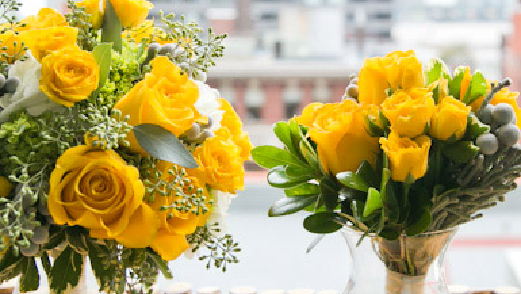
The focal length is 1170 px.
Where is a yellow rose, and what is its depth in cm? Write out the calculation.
Pixel: (100, 197)
Edges: (56, 161), (153, 236)
Apparent size = sqrt((153 - 56)**2 + (236 - 161)**2) = 123 px
True size ~ 8.8 cm
Distance from the camera = focal length * true size / apparent size = 1170 * 8.8 / 123 = 83.7 cm
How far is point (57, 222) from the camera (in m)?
0.832
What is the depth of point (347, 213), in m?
0.906
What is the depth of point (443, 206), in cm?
88.8
